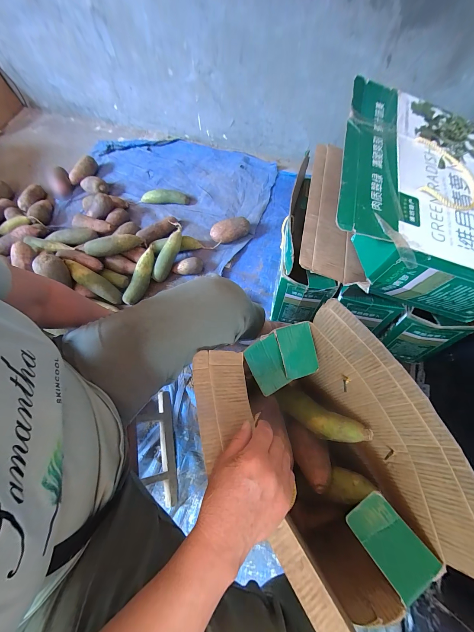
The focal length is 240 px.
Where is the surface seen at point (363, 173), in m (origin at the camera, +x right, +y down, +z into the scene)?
(0.194, -0.218, 0.370)

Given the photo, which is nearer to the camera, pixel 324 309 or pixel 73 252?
pixel 324 309

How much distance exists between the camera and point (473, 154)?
1.390 ft

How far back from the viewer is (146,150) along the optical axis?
105.4 centimetres

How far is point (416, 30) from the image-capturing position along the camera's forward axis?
66.0 cm

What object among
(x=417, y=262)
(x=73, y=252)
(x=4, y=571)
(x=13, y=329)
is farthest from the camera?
(x=73, y=252)

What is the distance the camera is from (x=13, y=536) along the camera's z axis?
18.1 cm

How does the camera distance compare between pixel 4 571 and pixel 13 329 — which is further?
pixel 13 329

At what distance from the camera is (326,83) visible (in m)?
0.818

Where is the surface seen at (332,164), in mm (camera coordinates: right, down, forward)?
(205, -325, 516)

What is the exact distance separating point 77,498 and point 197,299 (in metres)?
0.258

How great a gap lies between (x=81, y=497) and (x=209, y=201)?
0.975 metres

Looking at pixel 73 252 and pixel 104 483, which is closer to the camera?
pixel 104 483

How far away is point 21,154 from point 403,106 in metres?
1.354

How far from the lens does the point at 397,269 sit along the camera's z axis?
36.3 cm

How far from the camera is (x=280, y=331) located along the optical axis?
416mm

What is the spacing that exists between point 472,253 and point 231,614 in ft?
1.757

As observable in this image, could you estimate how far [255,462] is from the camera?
0.818 feet

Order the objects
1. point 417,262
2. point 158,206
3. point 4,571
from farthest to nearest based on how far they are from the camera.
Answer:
point 158,206 > point 417,262 > point 4,571

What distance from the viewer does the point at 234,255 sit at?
0.913 m

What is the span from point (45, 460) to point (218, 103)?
1164 millimetres

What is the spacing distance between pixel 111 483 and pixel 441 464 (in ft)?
1.344

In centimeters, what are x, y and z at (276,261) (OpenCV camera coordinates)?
(14.5, -20.3, 89.5)
